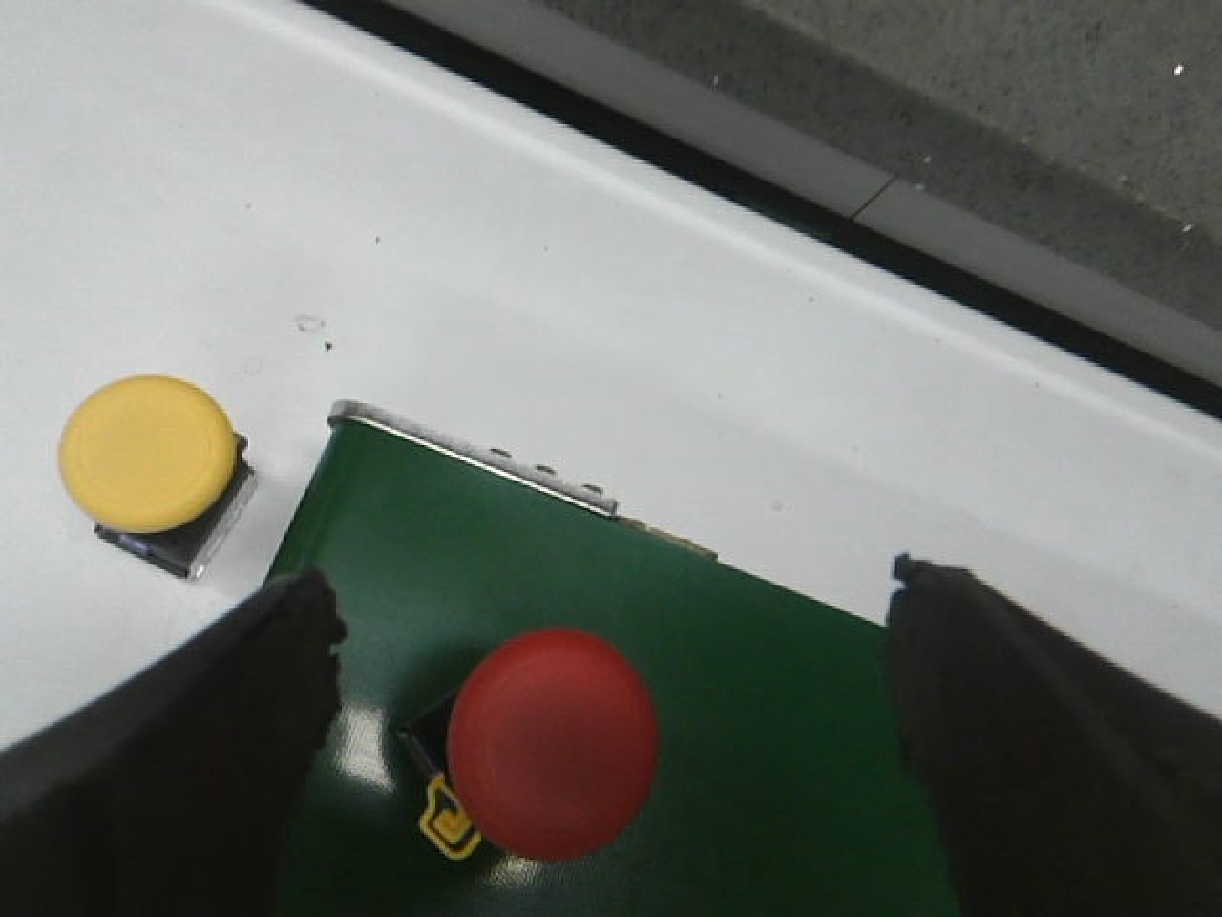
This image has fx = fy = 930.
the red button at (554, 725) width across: 4.0 cm
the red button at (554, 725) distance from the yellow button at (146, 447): 12.1 cm
